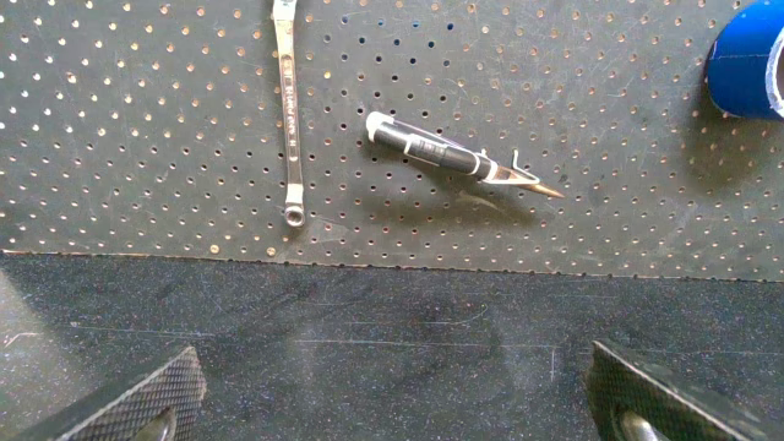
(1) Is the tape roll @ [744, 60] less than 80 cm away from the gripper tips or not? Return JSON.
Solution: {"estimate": true}
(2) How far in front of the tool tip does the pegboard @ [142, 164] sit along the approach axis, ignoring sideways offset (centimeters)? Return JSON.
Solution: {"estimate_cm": 24.5}
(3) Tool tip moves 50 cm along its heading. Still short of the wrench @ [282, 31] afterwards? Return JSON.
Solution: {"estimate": false}
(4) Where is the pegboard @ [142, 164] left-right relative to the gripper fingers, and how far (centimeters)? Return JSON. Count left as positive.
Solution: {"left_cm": 21.3}
